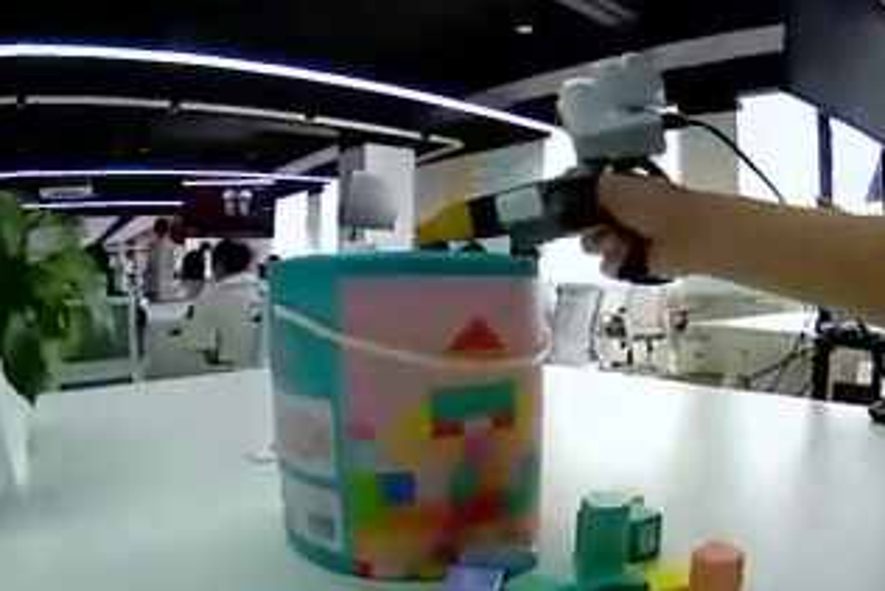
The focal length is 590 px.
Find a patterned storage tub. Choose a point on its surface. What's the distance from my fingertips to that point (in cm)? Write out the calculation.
Where the fingertips would meet: pixel (491, 588), depth ≈ 12.4 cm
Patterned storage tub: pixel (404, 351), depth ≈ 32.9 cm
Ahead = object depth - fingertip depth = 32.9 - 12.4 = 20.5 cm
Right of the fingertips ≈ -5.3 cm
Down from the fingertips ≈ -5.5 cm
Total distance = sqrt(ahead^2 + right^2 + down^2) = sqrt(20.5^2 + (-5.3)^2 + (-5.5)^2) = 21.9 cm
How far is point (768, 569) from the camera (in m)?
0.352
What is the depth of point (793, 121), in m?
4.263
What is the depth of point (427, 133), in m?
5.765
